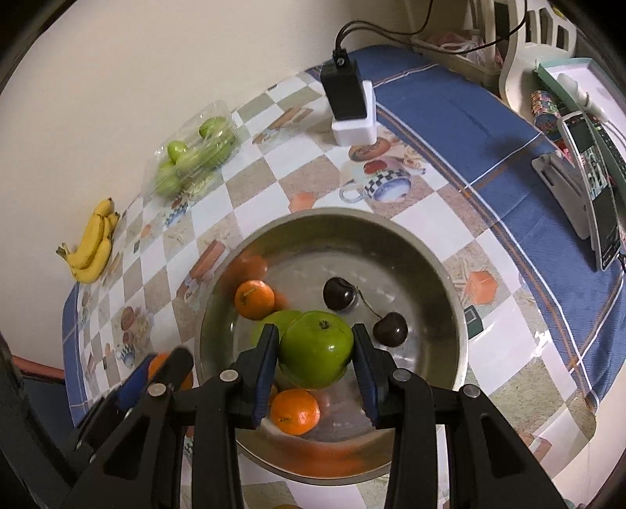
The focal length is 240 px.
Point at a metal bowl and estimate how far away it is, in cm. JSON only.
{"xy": [449, 297], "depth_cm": 14.9}
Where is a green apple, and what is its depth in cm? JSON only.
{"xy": [316, 349], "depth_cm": 9.6}
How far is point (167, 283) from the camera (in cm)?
29.3
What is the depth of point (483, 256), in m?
0.174
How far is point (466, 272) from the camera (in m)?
0.177
